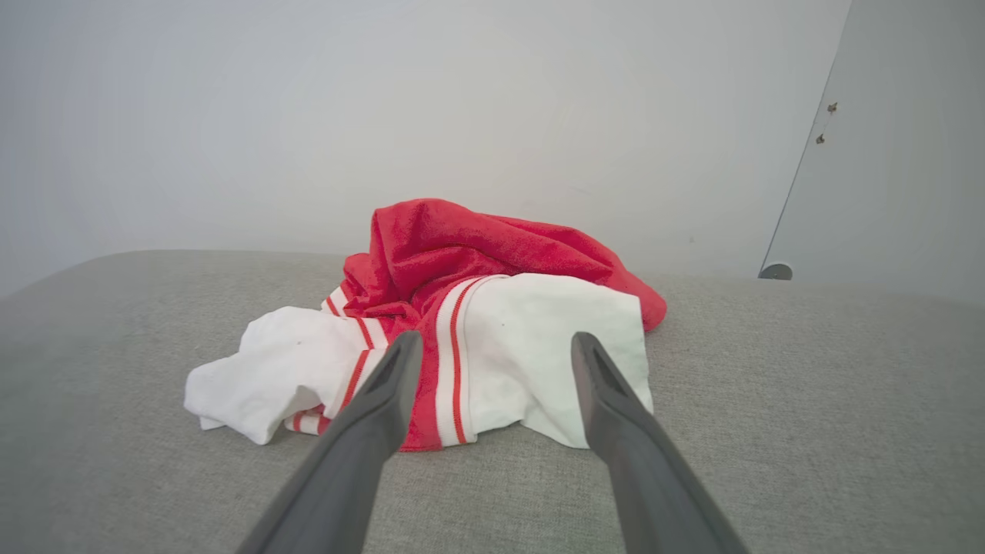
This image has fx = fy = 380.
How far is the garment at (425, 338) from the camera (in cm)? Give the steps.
Physical size: about 14.1 cm
Opposite edges: (421, 449), (432, 200)
Size in the image = sqrt((432 - 421)^2 + (449 - 200)^2) = 249 px
Distance from the camera = focal length * physical size / size in the image = 380 * 14.1 / 249 = 21.5 cm
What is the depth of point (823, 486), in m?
0.172
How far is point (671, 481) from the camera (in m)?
0.064
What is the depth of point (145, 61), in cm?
52.9
